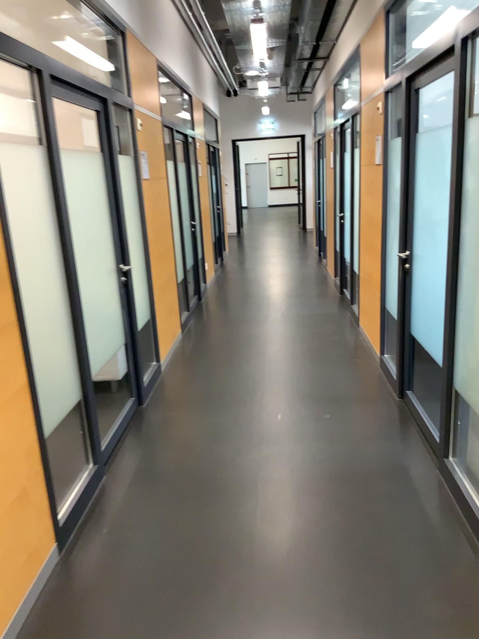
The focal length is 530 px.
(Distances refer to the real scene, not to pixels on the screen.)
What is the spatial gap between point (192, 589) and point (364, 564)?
2.30 ft

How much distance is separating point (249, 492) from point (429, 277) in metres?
1.52

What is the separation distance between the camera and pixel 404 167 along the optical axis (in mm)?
3258

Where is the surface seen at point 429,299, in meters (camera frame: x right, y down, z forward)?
(1.04, -0.07, 2.91)

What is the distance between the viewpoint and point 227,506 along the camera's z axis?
2.59m

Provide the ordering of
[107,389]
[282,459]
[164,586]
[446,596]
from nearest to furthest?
[446,596] < [164,586] < [282,459] < [107,389]

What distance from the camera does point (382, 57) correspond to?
3.97 m

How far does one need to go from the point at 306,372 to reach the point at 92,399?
1886mm

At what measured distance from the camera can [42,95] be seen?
7.91 ft

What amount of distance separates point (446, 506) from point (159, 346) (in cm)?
271

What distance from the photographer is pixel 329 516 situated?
2475 millimetres

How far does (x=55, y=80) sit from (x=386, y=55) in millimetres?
2617

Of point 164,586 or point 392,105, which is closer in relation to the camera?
point 164,586

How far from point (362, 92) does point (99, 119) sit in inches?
85.9

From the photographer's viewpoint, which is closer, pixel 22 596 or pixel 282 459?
pixel 22 596

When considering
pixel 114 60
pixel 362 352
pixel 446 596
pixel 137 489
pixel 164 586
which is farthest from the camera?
pixel 362 352

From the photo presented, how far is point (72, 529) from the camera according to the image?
96.7 inches

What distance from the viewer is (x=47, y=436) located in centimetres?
227

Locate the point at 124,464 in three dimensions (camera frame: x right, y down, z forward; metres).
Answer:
(-0.65, 0.86, 3.03)

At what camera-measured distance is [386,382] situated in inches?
151

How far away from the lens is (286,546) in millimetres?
2297

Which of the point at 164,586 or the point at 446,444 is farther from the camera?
the point at 446,444

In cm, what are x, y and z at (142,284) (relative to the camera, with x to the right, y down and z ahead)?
(-73, -21, 405)
